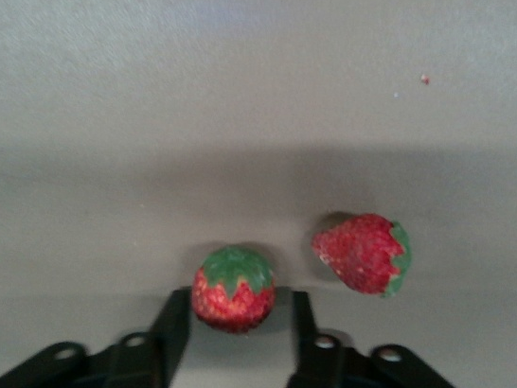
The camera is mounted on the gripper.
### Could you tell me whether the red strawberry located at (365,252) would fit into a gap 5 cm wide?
Yes.

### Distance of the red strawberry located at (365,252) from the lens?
Approximately 5.1 in.

